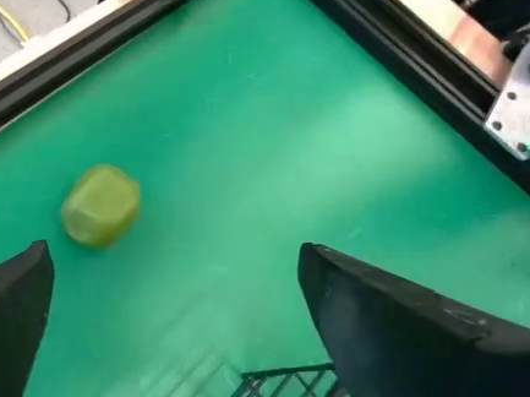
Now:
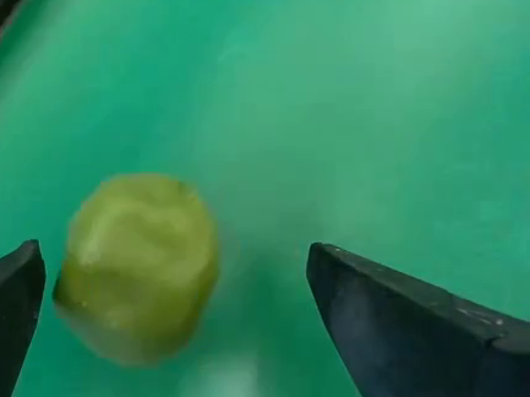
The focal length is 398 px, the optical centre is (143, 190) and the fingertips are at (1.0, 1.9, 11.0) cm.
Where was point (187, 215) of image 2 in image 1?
[126, 189]
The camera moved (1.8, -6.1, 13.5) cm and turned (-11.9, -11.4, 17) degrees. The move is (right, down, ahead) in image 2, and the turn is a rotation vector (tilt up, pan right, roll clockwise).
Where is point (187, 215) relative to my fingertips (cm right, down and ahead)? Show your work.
In image 1: (126, 189)
Lens distortion: small
With the camera's turn undone = (126, 189) rotated by (11.9, 11.4, -17) degrees = (193, 99)
Parallax in y = 99 - 215 = -116 px
Pixels from centre = 99 - 190 = -91 px
Depth = (focal length * move down - pixels from centre * move ahead) / parallax = (398 * (-6.1) - (-91) * 13.5) / (-116) = (-2427.8 - (-1228.5)) / (-116) = -1199.3 / (-116) = 10.3 cm
Right of the camera = (x - centre x) * depth / focal length = (187 - 143) * 10.3 / 398 = 1.1 cm
Down from the camera = (y - centre y) * depth / focal length = (215 - 190) * 10.3 / 398 = 0.6 cm
Offset = (right, down, depth) - fingertips = (1.1, 0.6, 10.3) - (1.0, 1.9, 11.0) = (0.1, -1.3, -0.7) cm
Between the fingers? maybe
